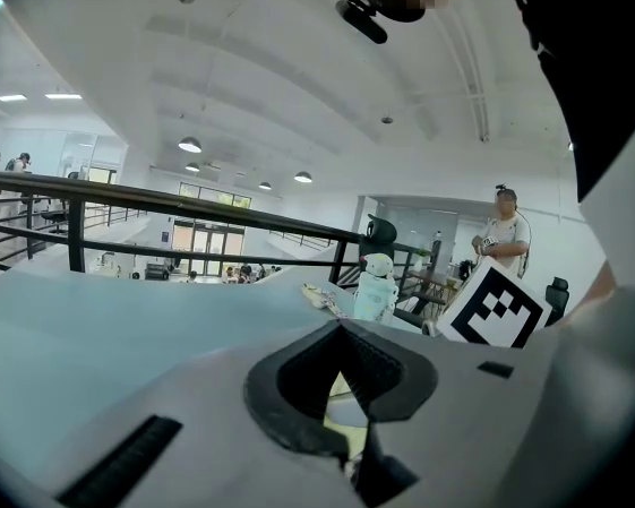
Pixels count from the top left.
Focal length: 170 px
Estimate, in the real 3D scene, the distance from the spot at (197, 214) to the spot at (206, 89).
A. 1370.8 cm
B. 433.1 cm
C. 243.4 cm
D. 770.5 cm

B

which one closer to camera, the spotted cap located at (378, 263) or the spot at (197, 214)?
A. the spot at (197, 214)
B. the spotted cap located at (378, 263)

B

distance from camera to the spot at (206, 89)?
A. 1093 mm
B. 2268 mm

B

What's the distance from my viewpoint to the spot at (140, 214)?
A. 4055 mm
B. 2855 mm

A

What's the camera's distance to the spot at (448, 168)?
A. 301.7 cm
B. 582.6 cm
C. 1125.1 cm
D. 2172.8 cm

A

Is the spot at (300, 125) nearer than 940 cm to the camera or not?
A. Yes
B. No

A

